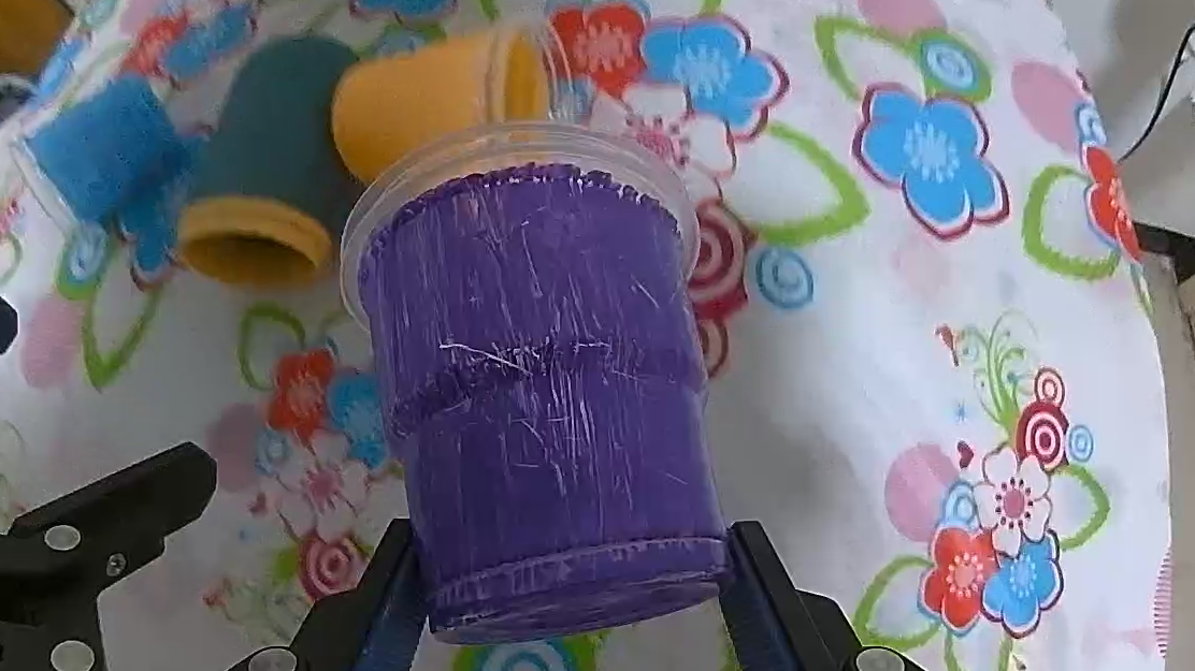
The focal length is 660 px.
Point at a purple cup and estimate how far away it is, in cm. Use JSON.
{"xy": [517, 266], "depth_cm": 10.1}
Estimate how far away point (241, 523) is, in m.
0.243
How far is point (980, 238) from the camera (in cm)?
25.0
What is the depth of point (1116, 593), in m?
0.201
